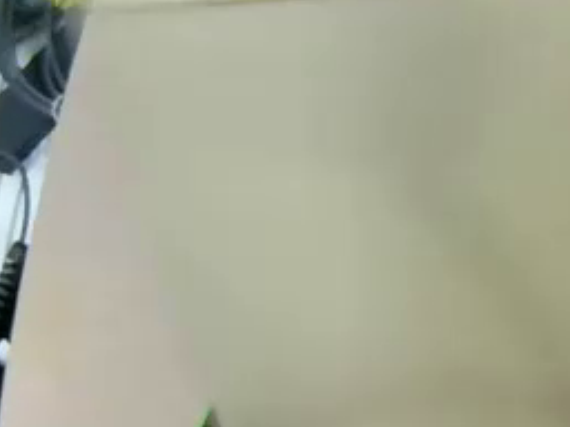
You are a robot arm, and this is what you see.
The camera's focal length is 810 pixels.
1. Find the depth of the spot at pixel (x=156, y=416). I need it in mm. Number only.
326
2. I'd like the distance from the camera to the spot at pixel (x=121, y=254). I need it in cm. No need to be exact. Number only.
35
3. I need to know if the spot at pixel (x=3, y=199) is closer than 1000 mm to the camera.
yep
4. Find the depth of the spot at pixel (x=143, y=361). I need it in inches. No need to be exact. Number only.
13
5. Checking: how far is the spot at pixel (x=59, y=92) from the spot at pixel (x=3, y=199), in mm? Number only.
103
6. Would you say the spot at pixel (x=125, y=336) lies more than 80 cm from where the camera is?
nope
